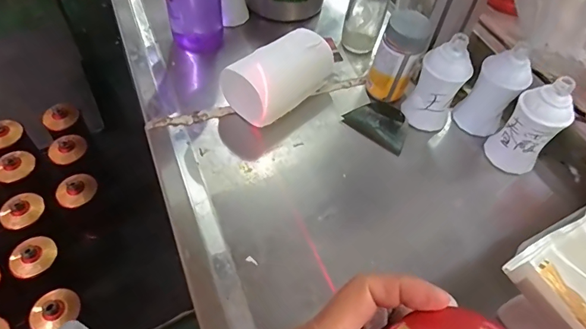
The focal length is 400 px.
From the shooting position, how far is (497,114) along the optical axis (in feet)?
1.635

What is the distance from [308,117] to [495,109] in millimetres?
231

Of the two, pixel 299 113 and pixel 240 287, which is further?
pixel 299 113

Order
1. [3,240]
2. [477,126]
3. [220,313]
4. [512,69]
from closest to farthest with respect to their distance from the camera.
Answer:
1. [220,313]
2. [512,69]
3. [477,126]
4. [3,240]

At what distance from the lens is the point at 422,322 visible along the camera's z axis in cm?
20.4

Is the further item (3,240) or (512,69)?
(3,240)

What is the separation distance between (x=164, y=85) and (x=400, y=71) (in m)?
0.320

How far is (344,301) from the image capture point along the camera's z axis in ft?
0.677

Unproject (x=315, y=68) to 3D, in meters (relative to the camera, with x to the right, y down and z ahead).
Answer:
(0.028, -0.119, 0.502)

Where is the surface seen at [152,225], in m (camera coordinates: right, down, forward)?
(-0.323, 0.141, 0.927)

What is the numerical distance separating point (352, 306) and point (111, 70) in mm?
1291

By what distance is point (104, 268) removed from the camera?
2.905 ft

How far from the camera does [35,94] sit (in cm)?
149.3

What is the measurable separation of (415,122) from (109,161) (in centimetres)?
76.7

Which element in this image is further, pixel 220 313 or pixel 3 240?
pixel 3 240

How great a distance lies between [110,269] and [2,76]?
0.965 m

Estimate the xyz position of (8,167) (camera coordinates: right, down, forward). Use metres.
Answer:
(-0.647, 0.006, 0.916)

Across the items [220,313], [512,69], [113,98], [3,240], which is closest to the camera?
[220,313]

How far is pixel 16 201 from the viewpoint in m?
0.862

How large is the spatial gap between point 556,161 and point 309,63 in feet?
1.114

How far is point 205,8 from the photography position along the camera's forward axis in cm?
54.1

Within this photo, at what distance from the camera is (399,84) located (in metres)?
0.511

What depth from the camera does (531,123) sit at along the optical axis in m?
0.436
